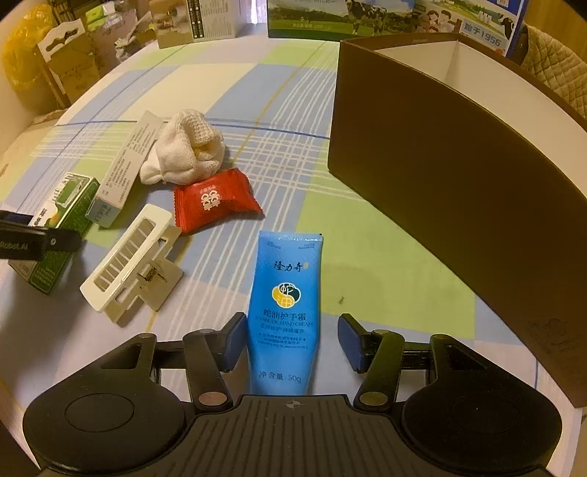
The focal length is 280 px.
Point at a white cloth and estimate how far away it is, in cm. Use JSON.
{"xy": [187, 150], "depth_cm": 18.3}
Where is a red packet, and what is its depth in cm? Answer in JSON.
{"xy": [217, 205], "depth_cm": 19.2}
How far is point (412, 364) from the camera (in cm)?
8.4
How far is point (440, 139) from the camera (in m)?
0.129
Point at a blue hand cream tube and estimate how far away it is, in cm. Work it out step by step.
Location: (284, 304)
Edge pixels: (248, 312), (319, 314)
Size in the image = sqrt((319 - 248)^2 + (314 - 312)^2) = 71 px
Actual size ≈ 3.6 cm
Depth = focal length * actual size / size in the image = 280 * 3.6 / 71 = 14.2 cm
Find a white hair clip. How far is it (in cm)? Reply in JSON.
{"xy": [128, 260], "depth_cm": 16.4}
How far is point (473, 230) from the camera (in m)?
0.147
